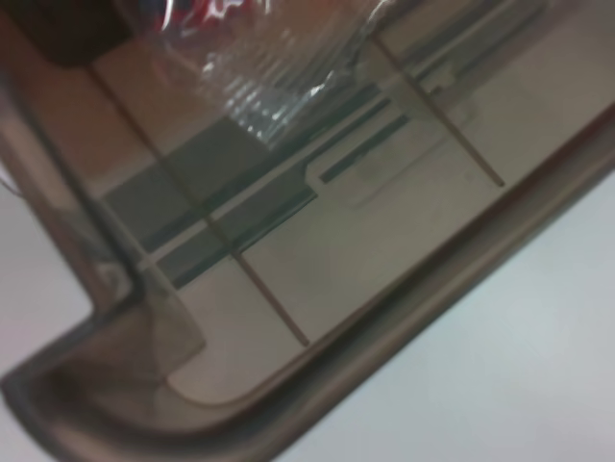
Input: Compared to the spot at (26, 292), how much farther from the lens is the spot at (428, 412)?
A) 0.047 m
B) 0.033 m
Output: A
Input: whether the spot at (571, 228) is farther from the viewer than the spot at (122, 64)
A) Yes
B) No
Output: A
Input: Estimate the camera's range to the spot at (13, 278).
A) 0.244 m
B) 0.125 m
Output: A
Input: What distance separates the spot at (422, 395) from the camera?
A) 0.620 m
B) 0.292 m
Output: B
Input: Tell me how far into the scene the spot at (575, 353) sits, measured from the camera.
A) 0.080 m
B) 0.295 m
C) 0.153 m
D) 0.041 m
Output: B
